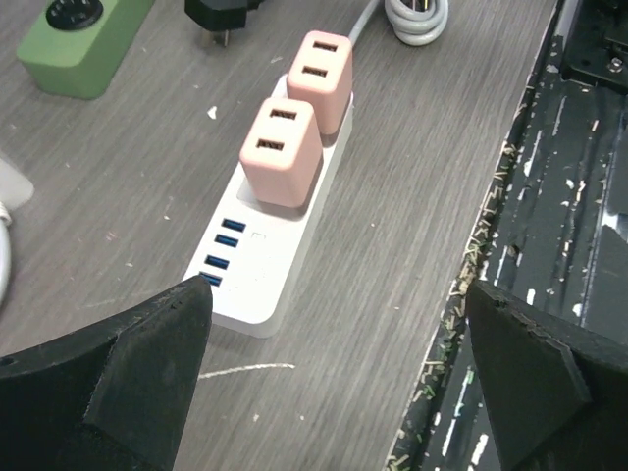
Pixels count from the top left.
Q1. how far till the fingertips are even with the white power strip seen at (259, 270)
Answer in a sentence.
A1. Ignoring sideways offset, the white power strip seen at (259, 270) is ahead of the fingertips along the tool axis by 4.1 cm.

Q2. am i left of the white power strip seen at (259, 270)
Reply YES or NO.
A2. NO

